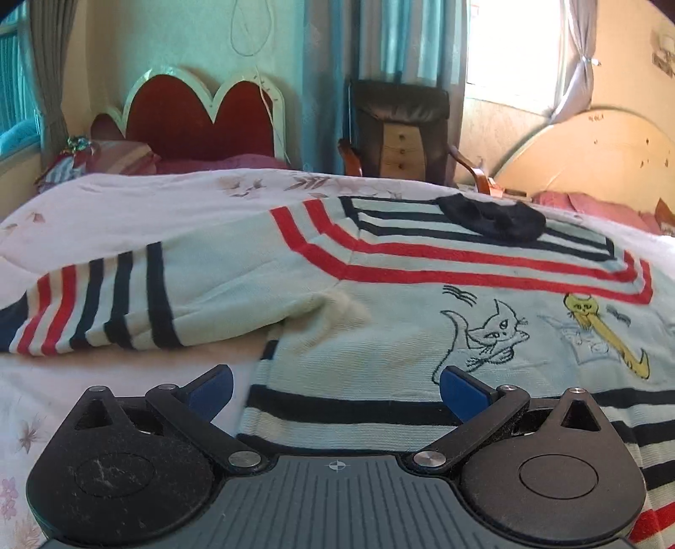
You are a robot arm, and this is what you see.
Query: Please tell me the depth of the small striped sweater at x=379, y=312 as seen from the camera. Give it in millimetres. Roughly is fine.
Result: 233 mm
Query: Need depth of the red headboard at x=198, y=113 from the camera. Give it in millimetres. Roughly is fine.
Result: 1360 mm
Query: is the floral bedsheet at x=126, y=202 more distant from the lens than point x=588, y=203
Return a boolean.
Result: false
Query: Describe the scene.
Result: A pale striped sweater with cat designs lies on a white floral sheet, in front of a black gripper. Behind it are a dark chair with wooden arms, a red headboard with a pale scalloped edge, and a cream rounded headboard. Curtains hang by the windows.
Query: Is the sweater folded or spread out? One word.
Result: Spread
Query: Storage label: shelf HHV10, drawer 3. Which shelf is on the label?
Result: The shelf is HHV10.
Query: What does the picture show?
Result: A striped sweater with cat designs is laid out on a floral sheet in a bedroom, with a gripper in front of it.
Query: How far away from the viewer does the dark armchair at x=401, y=126 sit? Give it in millimetres. Roughly is fine.
Result: 1185 mm
